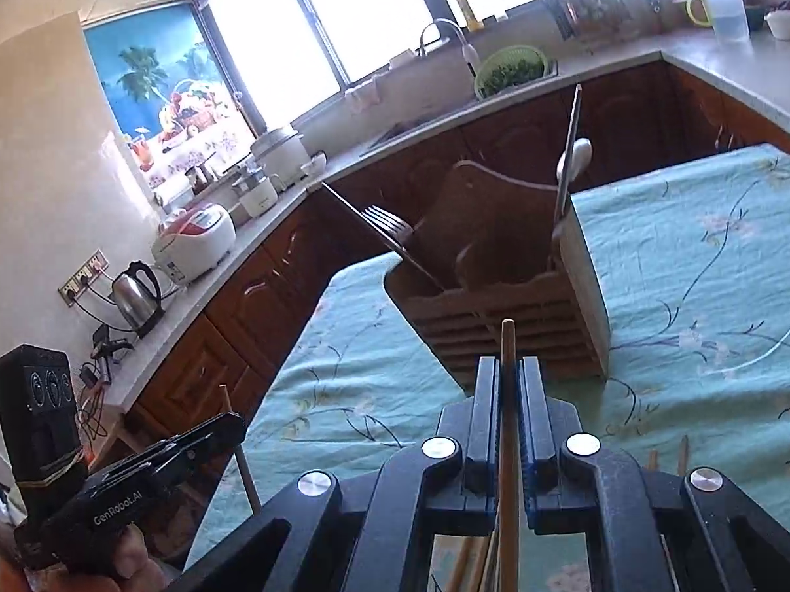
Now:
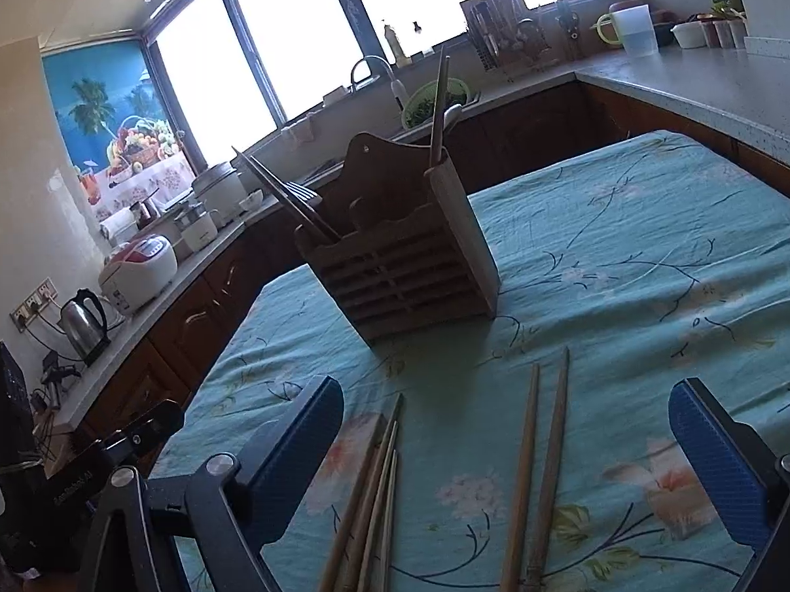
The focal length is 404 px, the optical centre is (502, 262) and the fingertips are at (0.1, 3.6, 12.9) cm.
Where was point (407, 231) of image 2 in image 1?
[525, 298]
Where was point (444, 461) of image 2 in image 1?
[554, 548]
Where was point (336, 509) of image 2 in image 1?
[436, 580]
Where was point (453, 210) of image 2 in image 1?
[577, 274]
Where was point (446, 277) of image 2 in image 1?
[562, 342]
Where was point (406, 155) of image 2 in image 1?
[519, 197]
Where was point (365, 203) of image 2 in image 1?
[473, 253]
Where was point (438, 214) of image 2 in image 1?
[565, 285]
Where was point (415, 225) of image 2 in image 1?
[535, 293]
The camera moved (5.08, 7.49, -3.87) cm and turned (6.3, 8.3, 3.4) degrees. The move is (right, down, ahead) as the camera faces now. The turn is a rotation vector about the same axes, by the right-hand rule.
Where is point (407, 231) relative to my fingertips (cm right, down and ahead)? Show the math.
Same point in image 1: (525, 298)
Lens distortion: small
Without the rotation = (525, 298) rotated by (-6.3, -8.3, -3.4) degrees = (470, 344)
Disparity in y = 344 - 231 = 113 px
Pixels from centre = 344 - 262 = 82 px
Depth = (focal length × move down - pixels from centre × move ahead) / disparity = (404 × 7.49 - 82 × (-3.87)) / 113 = (3025.96 - (-317.34)) / 113 = 3343.3 / 113 = 29.6 cm
Right of the camera = (x - centre x) × depth / focal length = (407 - 502) × 29.6 / 404 = -7.0 cm
Down from the camera = (y - centre y) × depth / focal length = (231 - 262) × 29.6 / 404 = -2.3 cm
Offset = (right, down, depth) - fingertips = (-7.0, -2.3, 29.6) - (0.1, 3.6, 12.9) = (-7.1, -5.9, 16.7) cm
Between the fingers? no
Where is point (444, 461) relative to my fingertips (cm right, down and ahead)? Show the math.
Same point in image 1: (554, 548)
Lens distortion: too large to triangulate
Estimated depth ≈ 22.3 cm
Right of the camera ≈ -3.5 cm
Down from the camera ≈ 12.2 cm
Offset = (right, down, depth) - fingertips = (-3.5, 12.2, 22.3) - (0.1, 3.6, 12.9) = (-3.6, 8.6, 9.4) cm
Between the fingers? no
